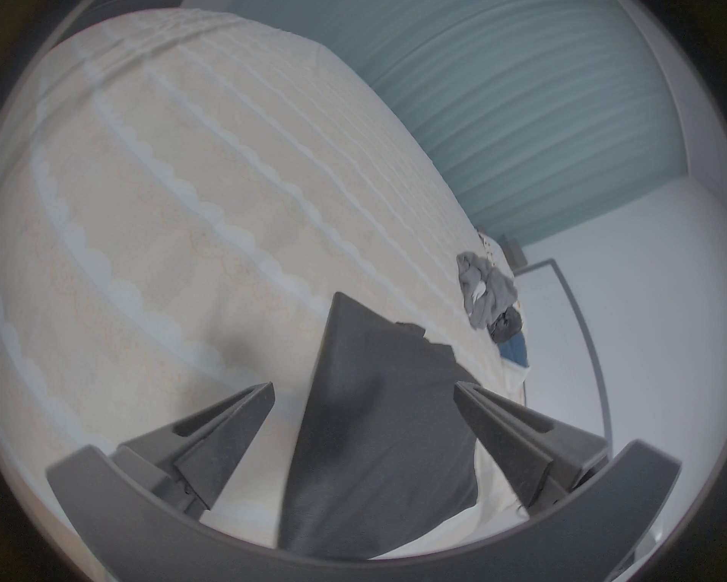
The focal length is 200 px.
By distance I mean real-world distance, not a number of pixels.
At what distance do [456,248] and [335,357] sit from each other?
53.5 centimetres

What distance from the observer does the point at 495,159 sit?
41.11 inches

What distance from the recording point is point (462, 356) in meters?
0.333

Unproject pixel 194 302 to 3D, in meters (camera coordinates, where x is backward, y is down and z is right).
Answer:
(-0.093, 0.007, -0.098)

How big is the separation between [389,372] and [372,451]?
0.219 ft

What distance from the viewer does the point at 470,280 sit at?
1.475ft

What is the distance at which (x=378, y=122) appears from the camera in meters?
0.491

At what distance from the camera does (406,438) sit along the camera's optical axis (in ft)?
0.501

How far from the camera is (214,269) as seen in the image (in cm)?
10.7

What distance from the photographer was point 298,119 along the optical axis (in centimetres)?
21.7

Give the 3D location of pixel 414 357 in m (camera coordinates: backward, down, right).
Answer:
(-0.196, 0.069, 0.053)

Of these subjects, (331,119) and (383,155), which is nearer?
(331,119)

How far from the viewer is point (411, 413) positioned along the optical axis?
16.8cm

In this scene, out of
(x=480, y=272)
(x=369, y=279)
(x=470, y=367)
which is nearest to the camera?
(x=369, y=279)

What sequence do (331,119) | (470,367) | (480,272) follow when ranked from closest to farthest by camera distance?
(331,119) < (470,367) < (480,272)

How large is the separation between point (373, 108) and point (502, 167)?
108.6cm

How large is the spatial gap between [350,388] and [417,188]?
511 millimetres

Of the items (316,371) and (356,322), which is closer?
(316,371)

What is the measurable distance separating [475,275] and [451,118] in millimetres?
1208

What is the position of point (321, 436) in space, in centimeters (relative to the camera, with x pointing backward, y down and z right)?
(-10.6, 9.2, -2.6)

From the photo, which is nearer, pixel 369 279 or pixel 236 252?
pixel 236 252

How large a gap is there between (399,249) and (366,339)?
166 millimetres

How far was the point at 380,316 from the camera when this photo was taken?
0.188 meters
